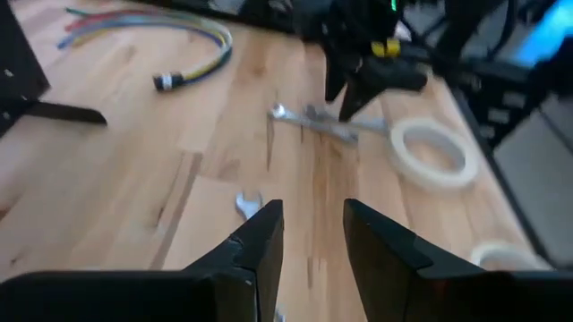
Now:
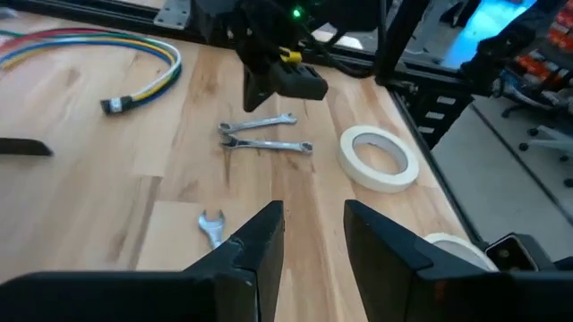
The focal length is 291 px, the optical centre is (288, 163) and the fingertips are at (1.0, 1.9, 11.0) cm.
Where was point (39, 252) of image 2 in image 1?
[84, 216]
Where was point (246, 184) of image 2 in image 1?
[287, 169]
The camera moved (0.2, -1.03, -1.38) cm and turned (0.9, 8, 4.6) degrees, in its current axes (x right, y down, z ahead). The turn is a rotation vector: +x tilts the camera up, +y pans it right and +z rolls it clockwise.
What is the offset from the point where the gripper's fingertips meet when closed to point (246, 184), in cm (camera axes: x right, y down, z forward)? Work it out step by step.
Match in image 1: (287, 169)
Lens distortion: small
Without the rotation = (287, 169) rotated by (-0.9, -8, -4.6) degrees = (247, 175)
Shift in y = 175 − 184 = -9 px, too small to triangulate
Depth ≈ 32.9 cm
Right of the camera = (x − centre x) × depth / focal length = (246 − 288) × 32.9 / 291 = -4.7 cm
Down from the camera = (y − centre y) × depth / focal length = (184 − 163) × 32.9 / 291 = 2.4 cm
Offset = (right, down, depth) − fingertips = (-4.7, 2.4, 32.9) − (1.0, 1.9, 11.0) = (-5.7, 0.5, 21.9) cm
Between the fingers? no
